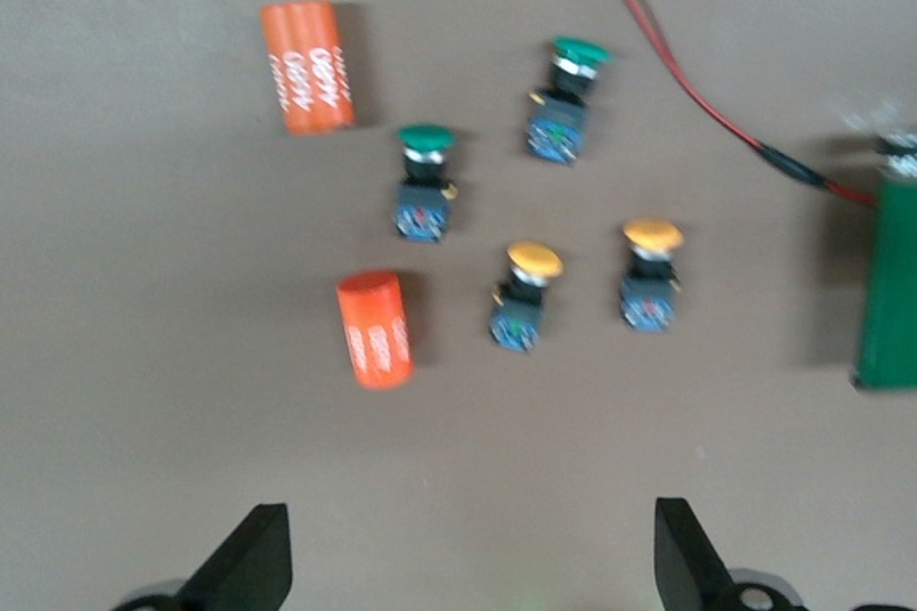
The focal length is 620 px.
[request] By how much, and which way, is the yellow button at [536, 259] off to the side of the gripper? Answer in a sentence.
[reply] It's 2.5 cm right.
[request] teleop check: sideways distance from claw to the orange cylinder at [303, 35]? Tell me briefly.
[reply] 12.3 cm left or so.
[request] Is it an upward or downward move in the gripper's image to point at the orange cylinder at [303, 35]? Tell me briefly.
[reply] In the picture, up.
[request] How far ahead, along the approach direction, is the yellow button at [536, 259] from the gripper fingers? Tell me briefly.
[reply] 29.7 cm forward.
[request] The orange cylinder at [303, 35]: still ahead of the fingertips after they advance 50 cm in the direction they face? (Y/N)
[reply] N.
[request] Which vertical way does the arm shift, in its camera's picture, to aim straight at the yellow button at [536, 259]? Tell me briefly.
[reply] Up, as the camera sees it.
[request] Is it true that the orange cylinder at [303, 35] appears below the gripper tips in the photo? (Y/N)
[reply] N.
